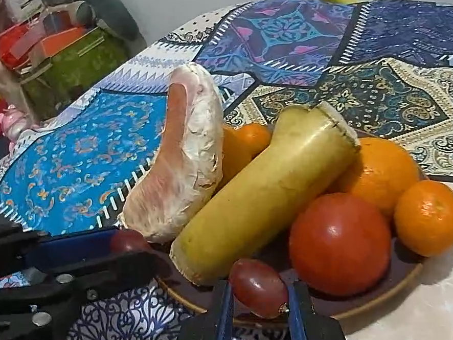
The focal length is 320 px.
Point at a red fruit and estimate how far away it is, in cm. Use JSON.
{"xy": [341, 238], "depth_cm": 13.5}
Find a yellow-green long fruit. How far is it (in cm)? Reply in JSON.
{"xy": [312, 148], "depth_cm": 13.8}
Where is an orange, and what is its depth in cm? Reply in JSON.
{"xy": [429, 214], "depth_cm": 13.1}
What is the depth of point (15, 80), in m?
1.188
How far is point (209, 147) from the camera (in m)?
0.156
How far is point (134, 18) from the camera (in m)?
1.281
